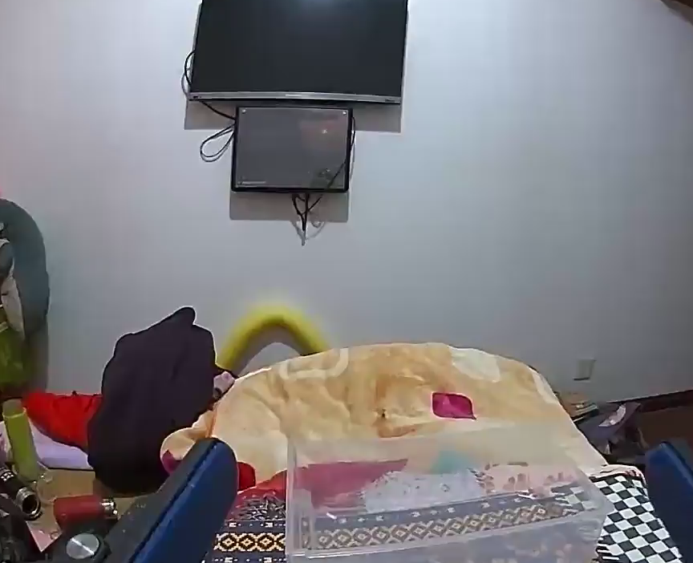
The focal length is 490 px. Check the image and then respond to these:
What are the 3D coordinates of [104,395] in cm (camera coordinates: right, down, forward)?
(-51.8, 22.8, 93.0)

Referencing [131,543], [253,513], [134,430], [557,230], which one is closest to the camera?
[131,543]

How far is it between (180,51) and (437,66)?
0.937 metres

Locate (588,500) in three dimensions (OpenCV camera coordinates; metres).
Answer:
(0.196, 0.185, 0.348)

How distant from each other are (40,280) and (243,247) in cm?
78.3

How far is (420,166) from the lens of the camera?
1.722 m

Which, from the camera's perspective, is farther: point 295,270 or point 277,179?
point 295,270

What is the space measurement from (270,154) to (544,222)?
105.9 centimetres

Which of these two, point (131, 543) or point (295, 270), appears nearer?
point (131, 543)

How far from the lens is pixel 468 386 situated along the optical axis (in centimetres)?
98.2

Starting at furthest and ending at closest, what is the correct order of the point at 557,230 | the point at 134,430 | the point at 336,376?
the point at 557,230, the point at 336,376, the point at 134,430

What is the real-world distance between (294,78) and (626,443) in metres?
1.772

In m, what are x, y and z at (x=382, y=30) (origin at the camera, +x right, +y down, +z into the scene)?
(0.093, -0.871, 1.560)

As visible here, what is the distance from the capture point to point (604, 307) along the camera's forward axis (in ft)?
6.211

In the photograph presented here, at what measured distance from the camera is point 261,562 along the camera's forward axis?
1.255ft

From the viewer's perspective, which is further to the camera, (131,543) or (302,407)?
(302,407)

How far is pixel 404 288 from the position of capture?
1793 mm

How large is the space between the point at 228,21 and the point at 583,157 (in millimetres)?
1448

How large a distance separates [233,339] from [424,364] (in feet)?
3.041

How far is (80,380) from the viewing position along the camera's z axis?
171.2 cm

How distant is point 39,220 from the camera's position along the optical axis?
1601 millimetres

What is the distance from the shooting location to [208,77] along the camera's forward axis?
1.534 meters

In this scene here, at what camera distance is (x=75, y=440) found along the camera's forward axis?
0.995m
